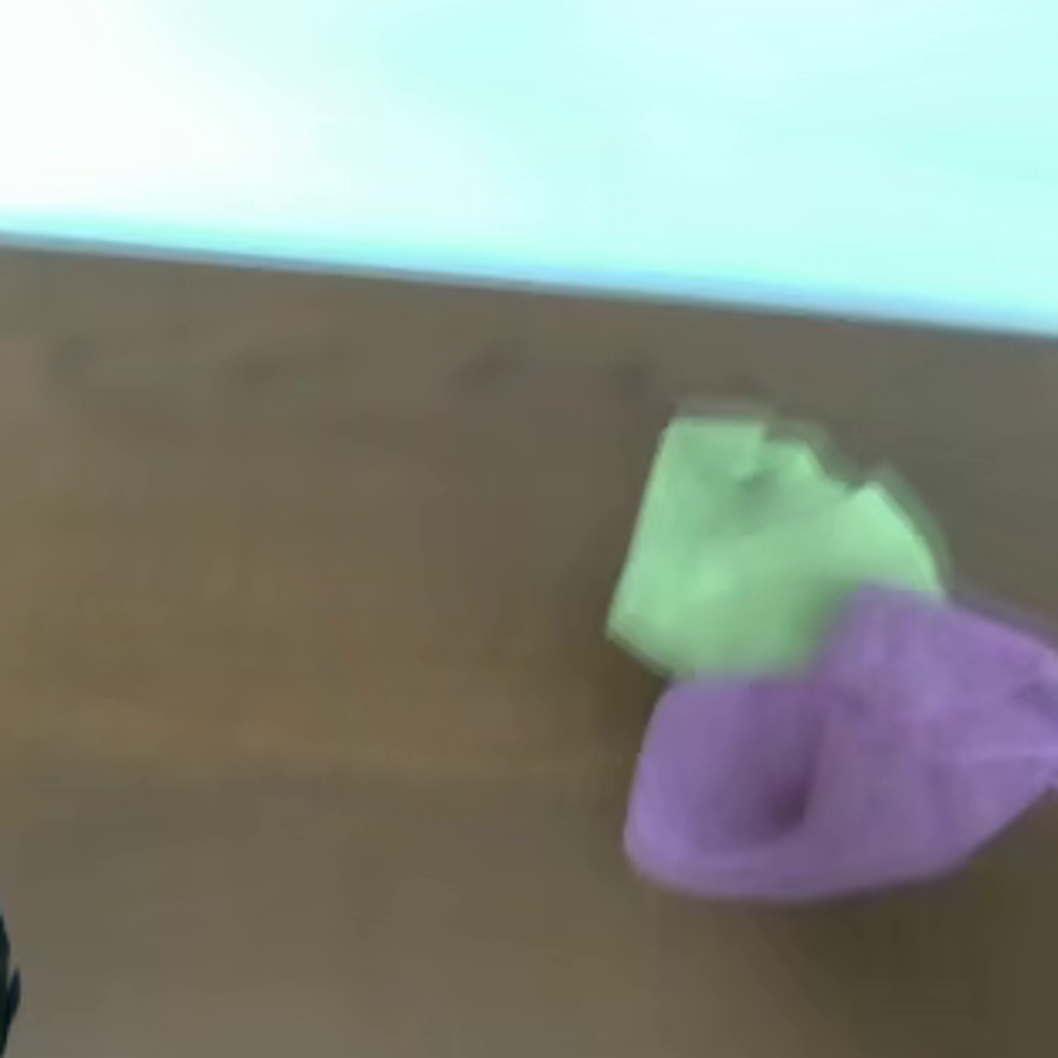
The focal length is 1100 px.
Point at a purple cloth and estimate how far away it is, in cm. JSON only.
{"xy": [839, 771], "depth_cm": 48.7}
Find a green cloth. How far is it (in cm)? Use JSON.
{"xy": [761, 537], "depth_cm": 57.2}
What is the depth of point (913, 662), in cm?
49.4
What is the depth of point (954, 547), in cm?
62.8
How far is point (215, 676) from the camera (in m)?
0.53
